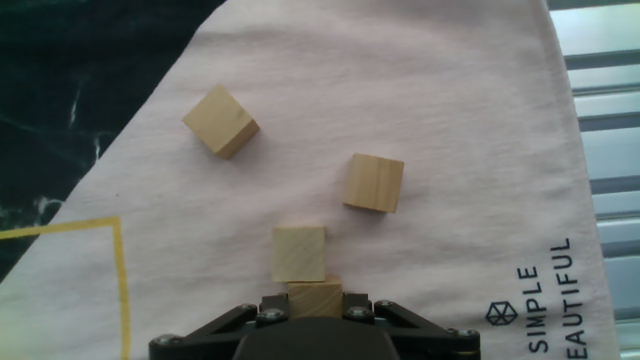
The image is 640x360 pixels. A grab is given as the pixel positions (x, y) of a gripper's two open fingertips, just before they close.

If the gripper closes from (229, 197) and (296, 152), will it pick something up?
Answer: No

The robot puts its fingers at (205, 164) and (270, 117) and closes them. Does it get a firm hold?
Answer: Yes

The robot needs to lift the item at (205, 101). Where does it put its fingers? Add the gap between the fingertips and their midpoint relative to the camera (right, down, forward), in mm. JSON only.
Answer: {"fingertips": [[195, 155], [256, 96]], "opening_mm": 52, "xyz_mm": [-60, -31, 281]}

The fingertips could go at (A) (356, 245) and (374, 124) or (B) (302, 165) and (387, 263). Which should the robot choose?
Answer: A

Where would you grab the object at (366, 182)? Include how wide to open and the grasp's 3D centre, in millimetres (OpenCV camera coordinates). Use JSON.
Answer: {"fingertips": [[329, 175], [413, 194]], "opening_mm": 52, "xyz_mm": [30, 6, 276]}

